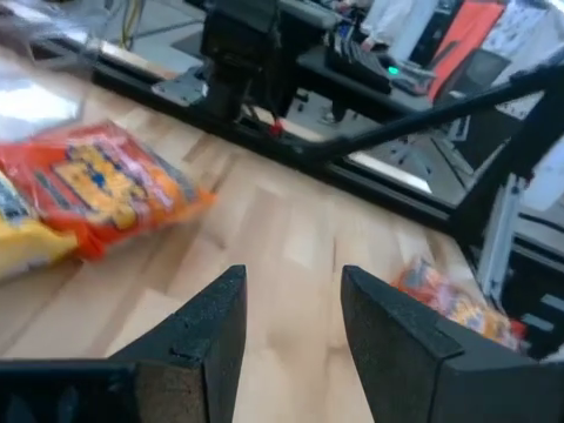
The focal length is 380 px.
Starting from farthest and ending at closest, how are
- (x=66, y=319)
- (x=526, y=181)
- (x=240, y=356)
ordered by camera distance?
(x=526, y=181)
(x=66, y=319)
(x=240, y=356)

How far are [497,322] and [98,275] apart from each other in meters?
0.311

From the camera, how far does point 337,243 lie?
0.393 metres

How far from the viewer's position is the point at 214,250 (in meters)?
0.307

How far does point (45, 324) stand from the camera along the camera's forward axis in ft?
0.654

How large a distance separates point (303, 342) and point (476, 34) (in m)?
4.194

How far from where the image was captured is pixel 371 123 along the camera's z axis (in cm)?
87.0

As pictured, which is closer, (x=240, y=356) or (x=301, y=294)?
(x=240, y=356)

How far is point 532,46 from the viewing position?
3521 millimetres

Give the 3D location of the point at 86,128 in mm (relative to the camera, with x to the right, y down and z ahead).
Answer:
(-161, -68, 303)

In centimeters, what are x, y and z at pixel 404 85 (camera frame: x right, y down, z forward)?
(31.9, -33.0, 101.5)

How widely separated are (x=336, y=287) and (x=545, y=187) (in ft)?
12.572

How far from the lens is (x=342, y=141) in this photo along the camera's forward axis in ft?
1.590

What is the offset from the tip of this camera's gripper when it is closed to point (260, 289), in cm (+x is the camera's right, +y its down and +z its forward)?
(-2.1, 4.0, 18.2)

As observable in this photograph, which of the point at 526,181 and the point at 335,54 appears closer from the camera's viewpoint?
the point at 526,181

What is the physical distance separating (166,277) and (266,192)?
18.4cm

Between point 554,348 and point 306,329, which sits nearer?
point 306,329

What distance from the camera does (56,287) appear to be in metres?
0.221

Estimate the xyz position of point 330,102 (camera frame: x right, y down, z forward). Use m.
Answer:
(0.108, -0.244, 0.865)

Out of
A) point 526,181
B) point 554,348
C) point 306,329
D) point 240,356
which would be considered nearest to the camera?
point 240,356

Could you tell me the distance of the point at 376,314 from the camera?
8.1 centimetres

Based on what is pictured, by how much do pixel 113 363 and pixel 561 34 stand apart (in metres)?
4.400

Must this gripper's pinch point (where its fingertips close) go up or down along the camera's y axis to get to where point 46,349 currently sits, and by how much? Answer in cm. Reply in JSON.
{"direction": "down", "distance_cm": 5.2}

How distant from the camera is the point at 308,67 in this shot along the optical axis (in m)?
0.835

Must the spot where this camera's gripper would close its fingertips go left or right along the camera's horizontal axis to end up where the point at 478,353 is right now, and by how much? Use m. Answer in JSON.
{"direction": "right", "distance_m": 0.027}

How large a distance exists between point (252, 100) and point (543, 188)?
374.1 cm

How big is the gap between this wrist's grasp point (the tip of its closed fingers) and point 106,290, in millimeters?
172
